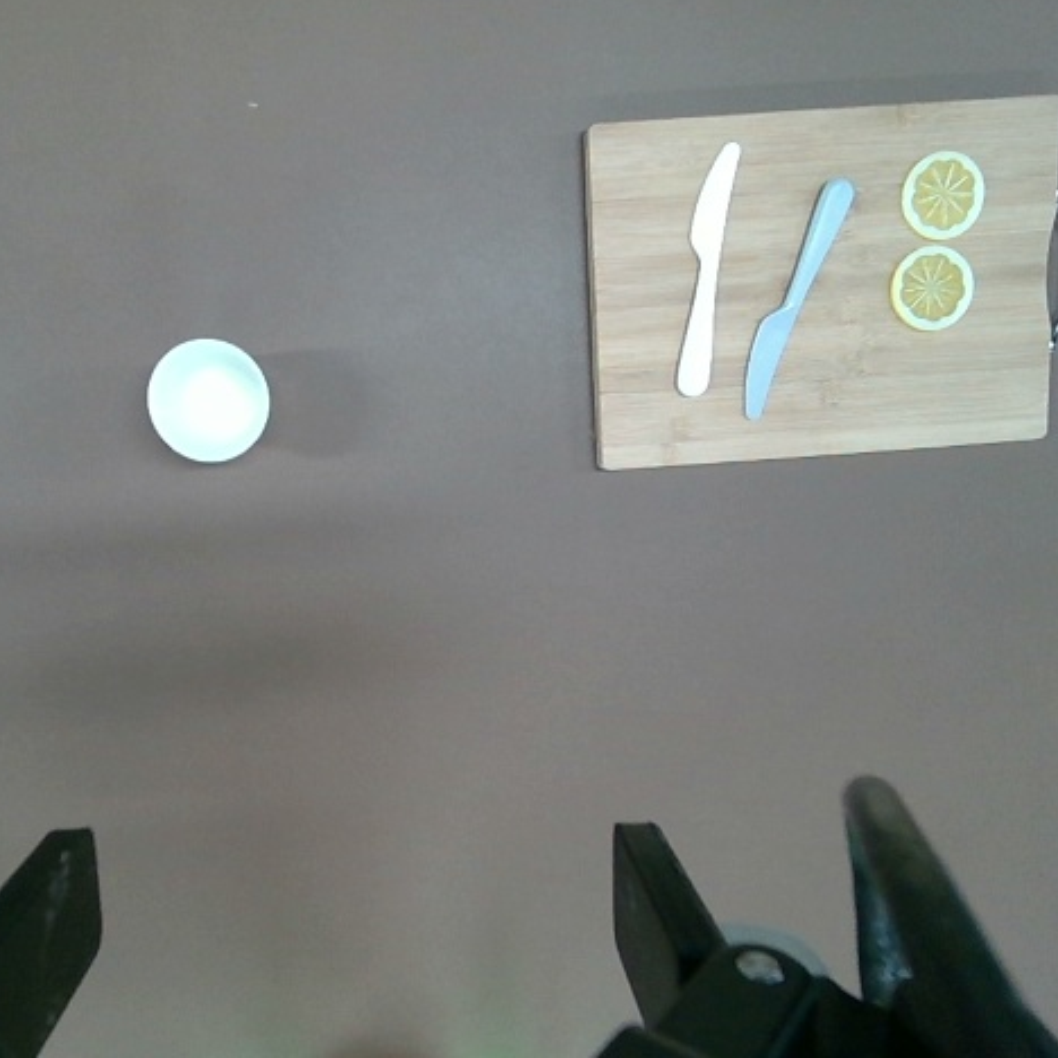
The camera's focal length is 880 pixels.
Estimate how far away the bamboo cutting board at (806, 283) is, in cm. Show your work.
Physical size ~ 32.7 cm
Endpoints: (593, 297), (1046, 269)
Size in pixels = sqrt((1046 - 593)**2 + (297 - 269)**2) = 454 px
Depth = focal length * physical size / size in pixels = 880 * 32.7 / 454 = 63.4 cm
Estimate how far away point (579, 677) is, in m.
0.666
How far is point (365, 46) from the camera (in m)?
0.598
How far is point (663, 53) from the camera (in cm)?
60.3
